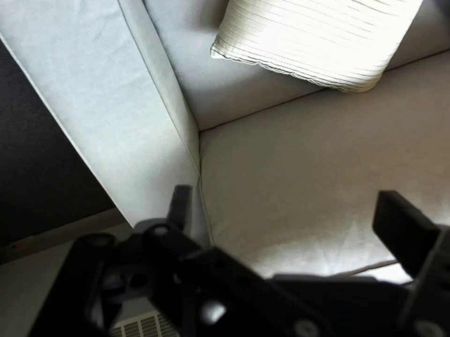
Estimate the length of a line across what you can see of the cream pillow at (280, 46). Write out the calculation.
True size ≈ 39.5 cm
Edges: (212, 46), (398, 46)
Apparent size = 398 - 212 = 186 px
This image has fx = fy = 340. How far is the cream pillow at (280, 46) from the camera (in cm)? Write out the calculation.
Depth = focal length × true size / apparent size = 340 × 39.5 / 186 = 72.2 cm
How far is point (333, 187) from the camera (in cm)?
66.7
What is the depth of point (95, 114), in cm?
74.8
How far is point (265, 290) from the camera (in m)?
0.081
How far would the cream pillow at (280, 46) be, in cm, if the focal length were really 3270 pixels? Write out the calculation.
Depth = focal length × true size / apparent size = 3270 × 39.5 / 186 = 694.4 cm
